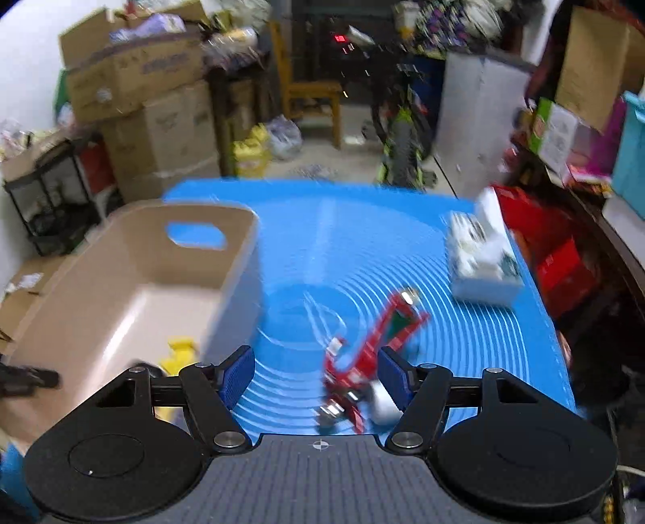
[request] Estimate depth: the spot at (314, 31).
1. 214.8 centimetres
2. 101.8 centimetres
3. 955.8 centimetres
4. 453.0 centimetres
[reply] 1
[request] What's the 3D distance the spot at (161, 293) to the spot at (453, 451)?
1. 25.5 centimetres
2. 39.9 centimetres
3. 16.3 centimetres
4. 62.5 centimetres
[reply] 2
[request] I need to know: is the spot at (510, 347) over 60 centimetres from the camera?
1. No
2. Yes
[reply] 1
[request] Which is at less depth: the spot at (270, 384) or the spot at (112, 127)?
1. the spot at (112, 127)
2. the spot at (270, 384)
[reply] 2
